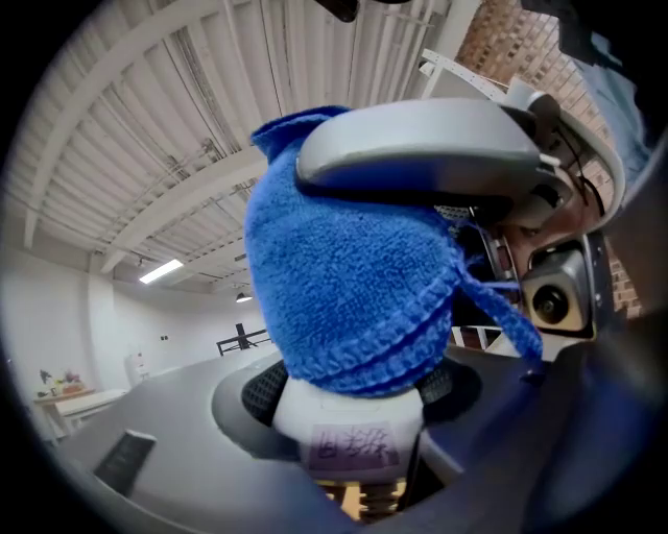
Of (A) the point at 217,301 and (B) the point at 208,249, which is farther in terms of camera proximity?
(A) the point at 217,301

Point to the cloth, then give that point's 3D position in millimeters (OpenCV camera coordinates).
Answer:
[343, 292], at (0, 9, 52)

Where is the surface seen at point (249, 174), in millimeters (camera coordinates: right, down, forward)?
(-1016, -987, 1442)

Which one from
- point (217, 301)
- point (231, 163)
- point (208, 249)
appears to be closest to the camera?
point (231, 163)

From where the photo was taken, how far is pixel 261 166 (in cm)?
140.8

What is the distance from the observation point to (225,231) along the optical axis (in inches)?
99.64

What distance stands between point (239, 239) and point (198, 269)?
1238 millimetres

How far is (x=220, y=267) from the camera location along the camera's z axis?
3436 mm

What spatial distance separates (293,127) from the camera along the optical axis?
2.37 inches

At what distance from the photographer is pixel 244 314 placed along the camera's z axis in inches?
172.21

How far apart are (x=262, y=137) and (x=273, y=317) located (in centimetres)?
9.1

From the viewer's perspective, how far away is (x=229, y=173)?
1312mm

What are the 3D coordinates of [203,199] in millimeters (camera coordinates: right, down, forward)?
(-1644, -765, 1417)

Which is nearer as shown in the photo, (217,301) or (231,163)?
(231,163)

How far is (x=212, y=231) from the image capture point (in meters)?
2.342

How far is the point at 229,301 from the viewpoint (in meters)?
4.164

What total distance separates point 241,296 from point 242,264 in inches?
33.91

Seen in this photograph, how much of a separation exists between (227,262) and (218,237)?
38.03 inches
